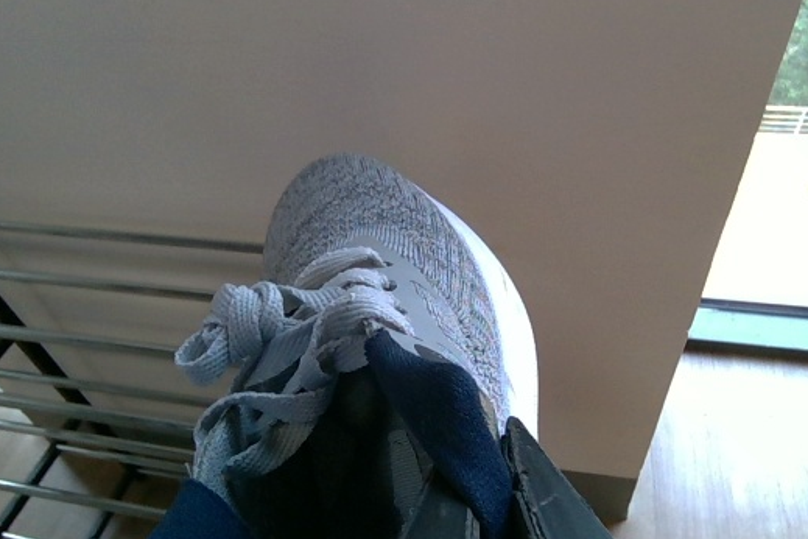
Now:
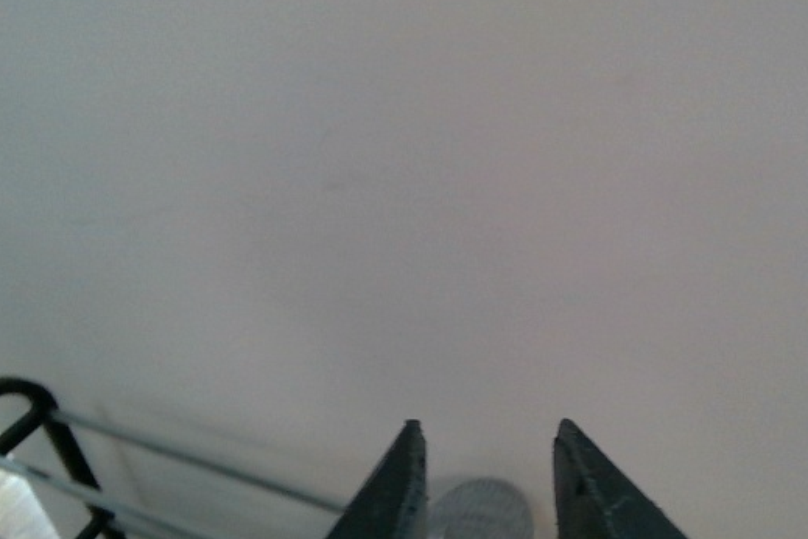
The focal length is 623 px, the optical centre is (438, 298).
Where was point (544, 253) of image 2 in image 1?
[379, 52]
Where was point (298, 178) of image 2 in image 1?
[150, 5]
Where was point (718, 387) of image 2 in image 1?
[550, 165]
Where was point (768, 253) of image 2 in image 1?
[566, 25]
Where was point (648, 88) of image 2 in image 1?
out of view
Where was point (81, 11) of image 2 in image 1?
out of view
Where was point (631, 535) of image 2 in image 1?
on the gripper
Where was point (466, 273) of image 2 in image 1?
[318, 83]
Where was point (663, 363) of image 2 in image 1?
[501, 149]
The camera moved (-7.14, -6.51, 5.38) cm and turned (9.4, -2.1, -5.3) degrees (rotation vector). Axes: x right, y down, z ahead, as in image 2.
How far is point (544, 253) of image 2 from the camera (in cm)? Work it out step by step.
Same point in image 1: (379, 52)
Lens distortion: small
With the camera's turn undone = (379, 52) rotated by (-9.4, 2.1, 5.3) degrees = (422, 161)
Disparity in x = 422 − 544 = -122 px
Pixels from centre = 422 − 438 = -16 px
Depth = (focal length × move right − pixels from centre × move ahead) / disparity = (623 × (-7.14) − (-16) × 5.38) / (-122) = (-4448.22 − (-86.08)) / (-122) = -4362.14 / (-122) = 35.8 cm
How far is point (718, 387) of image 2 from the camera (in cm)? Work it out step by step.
Same point in image 1: (550, 165)
Lens distortion: small
With the camera's turn undone = (550, 165) rotated by (-9.4, 2.1, 5.3) degrees = (578, 280)
Disparity in x = 578 − 718 = -140 px
Pixels from centre = 578 − 438 = 140 px
Depth = (focal length × move right − pixels from centre × move ahead) / disparity = (623 × (-7.14) − 140 × 5.38) / (-140) = (-4448.22 − 753.2) / (-140) = -5201.42 / (-140) = 37.2 cm
